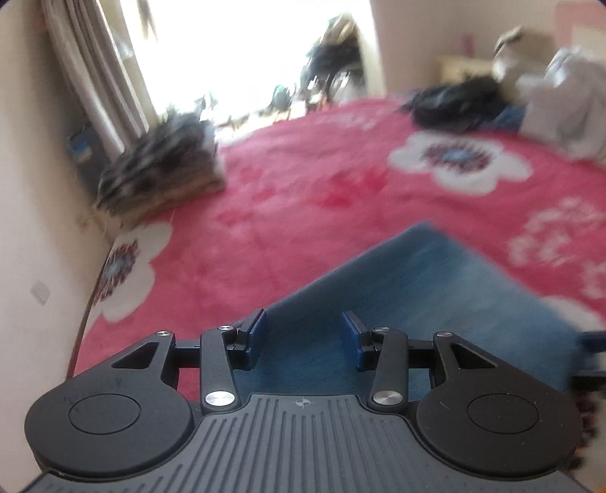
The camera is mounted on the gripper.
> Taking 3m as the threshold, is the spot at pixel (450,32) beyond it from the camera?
no
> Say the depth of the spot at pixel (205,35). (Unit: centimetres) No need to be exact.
206cm
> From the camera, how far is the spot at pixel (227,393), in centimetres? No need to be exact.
6cm
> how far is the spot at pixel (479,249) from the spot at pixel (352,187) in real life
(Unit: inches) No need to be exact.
8in
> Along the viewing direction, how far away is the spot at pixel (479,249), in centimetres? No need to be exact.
25cm
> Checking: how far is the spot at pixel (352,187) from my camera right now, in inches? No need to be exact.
16in
